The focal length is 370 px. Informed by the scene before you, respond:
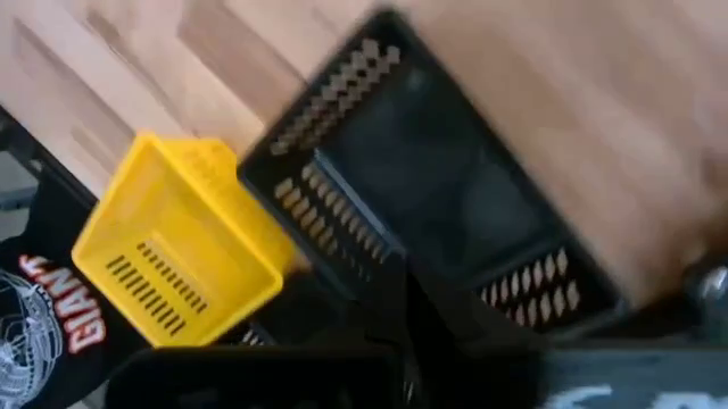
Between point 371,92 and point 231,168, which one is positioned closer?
point 371,92

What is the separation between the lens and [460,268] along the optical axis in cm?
23.6

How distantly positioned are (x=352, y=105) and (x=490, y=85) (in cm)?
7.4

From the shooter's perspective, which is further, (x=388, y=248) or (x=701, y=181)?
(x=388, y=248)

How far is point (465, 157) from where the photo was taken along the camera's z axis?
20.7 cm

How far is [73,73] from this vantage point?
0.923ft

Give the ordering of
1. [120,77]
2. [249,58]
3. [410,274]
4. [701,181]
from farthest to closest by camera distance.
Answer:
1. [120,77]
2. [249,58]
3. [701,181]
4. [410,274]

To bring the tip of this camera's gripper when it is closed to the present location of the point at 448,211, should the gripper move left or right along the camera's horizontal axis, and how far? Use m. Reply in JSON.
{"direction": "right", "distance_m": 0.036}

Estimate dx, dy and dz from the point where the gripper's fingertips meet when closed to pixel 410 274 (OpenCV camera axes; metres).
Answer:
(-0.001, -0.002, -0.020)

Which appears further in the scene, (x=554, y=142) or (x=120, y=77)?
(x=120, y=77)

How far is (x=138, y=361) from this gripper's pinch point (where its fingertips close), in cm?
8.1

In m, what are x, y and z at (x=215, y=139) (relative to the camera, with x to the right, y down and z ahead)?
(-0.109, -0.047, 0.257)

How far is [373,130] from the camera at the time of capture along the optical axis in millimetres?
217

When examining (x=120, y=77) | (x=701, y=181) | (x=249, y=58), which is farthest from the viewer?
(x=120, y=77)

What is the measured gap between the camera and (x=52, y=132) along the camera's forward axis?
0.319 meters

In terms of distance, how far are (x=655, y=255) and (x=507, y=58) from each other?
129 millimetres

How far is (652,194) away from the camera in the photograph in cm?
18.1

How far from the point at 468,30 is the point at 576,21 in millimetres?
47

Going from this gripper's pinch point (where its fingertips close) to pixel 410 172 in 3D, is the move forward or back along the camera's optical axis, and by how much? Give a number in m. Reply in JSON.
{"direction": "forward", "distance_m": 0.113}

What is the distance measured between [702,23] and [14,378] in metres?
0.924

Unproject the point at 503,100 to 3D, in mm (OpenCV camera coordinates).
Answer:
(67, -54, 186)

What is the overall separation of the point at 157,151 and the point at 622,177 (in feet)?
0.853

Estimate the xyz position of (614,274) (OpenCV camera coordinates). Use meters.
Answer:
(0.135, 0.038, 0.204)

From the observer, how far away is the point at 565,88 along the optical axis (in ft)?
0.574

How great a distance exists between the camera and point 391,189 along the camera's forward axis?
9.13 inches

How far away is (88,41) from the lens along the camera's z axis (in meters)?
0.264

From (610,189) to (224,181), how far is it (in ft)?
0.713
